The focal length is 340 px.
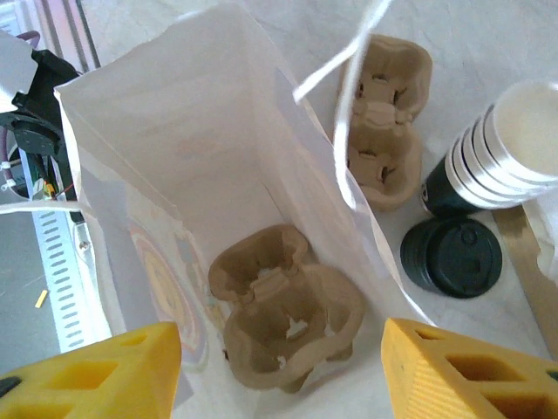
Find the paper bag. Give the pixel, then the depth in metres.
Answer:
[200, 148], 0.308 metres

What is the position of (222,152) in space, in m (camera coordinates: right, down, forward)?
(-0.051, -0.057, 0.334)

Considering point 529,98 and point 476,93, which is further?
point 476,93

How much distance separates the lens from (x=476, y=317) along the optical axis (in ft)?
1.306

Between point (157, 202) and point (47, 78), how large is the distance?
0.158 m

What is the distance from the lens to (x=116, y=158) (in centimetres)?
24.0

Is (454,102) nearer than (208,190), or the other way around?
(208,190)

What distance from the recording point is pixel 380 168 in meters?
0.417

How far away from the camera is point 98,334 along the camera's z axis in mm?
393

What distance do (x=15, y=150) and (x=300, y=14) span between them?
1.484 feet

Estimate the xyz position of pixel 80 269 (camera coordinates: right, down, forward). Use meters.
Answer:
(-0.236, 0.071, 0.413)

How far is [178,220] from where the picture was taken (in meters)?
0.382

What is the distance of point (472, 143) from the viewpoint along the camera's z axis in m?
0.303

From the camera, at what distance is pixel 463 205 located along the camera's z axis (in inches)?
13.86

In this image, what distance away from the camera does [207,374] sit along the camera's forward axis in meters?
0.219

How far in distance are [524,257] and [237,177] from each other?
0.347 m

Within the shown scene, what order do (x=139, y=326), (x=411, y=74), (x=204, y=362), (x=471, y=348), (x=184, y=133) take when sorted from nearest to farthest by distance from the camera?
(x=471, y=348)
(x=139, y=326)
(x=204, y=362)
(x=184, y=133)
(x=411, y=74)

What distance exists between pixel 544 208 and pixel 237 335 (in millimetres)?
366
